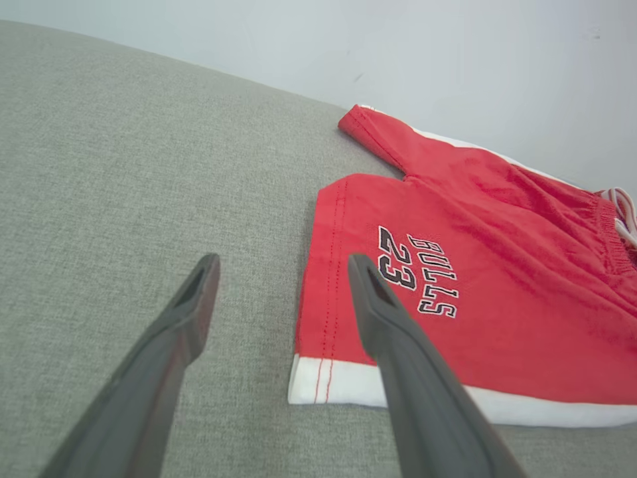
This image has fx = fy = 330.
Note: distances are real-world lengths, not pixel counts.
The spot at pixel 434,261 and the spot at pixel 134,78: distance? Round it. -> Close to 11 in.
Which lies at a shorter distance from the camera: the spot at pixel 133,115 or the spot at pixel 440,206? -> Should be the spot at pixel 133,115.
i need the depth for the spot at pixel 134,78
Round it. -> The depth is 10 in.
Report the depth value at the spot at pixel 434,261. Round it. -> Roughly 8 in.
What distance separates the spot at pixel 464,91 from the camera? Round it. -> Around 23 in.
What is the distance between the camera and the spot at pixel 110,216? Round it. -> Maybe 6 in.
